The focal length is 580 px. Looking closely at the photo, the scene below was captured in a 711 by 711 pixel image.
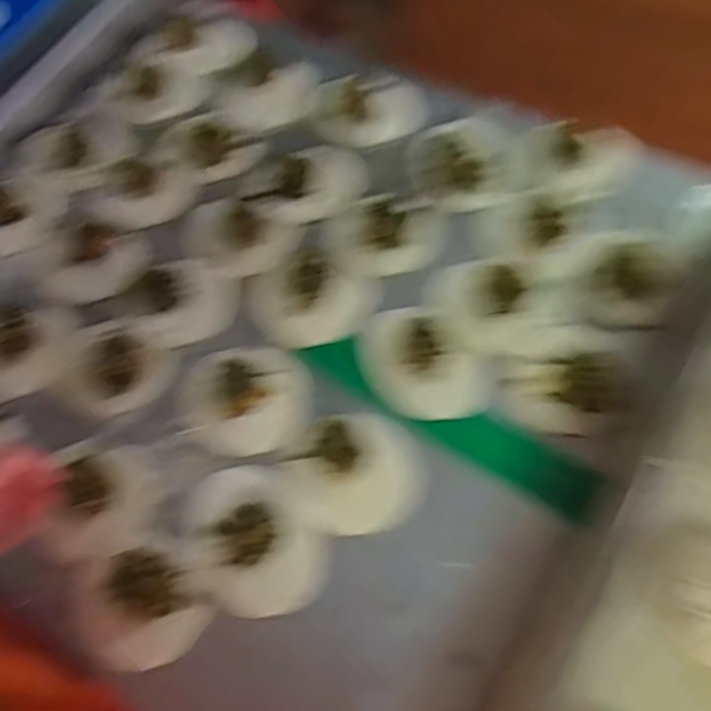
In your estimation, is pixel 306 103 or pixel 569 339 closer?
pixel 569 339

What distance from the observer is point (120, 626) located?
0.396m

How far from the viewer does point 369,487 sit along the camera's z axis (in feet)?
1.405

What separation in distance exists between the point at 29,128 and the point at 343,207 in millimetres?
361

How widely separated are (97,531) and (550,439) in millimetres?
347

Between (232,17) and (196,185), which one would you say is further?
(232,17)

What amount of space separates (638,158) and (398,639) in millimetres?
462

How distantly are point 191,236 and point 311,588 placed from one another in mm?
334

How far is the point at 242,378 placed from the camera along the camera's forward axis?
461 millimetres

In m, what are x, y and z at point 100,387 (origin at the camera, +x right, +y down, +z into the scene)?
(-0.211, 0.026, 0.481)

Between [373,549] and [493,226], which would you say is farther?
[493,226]

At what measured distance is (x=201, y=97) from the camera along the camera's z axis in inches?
24.42

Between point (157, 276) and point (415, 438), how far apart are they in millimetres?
261

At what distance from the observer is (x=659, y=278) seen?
460mm

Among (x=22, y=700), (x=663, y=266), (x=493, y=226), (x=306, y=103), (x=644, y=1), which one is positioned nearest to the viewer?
(x=22, y=700)

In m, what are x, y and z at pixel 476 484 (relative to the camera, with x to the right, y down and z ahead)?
(0.088, 0.094, 0.424)

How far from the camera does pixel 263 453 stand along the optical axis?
456mm

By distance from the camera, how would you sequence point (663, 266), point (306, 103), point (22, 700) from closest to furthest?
point (22, 700)
point (663, 266)
point (306, 103)

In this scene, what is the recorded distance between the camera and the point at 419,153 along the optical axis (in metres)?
0.561

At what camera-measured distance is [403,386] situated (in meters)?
0.462

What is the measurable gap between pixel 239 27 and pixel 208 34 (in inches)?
1.48

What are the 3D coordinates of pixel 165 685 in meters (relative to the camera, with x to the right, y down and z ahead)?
(-0.134, 0.233, 0.411)

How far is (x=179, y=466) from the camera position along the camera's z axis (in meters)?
0.458
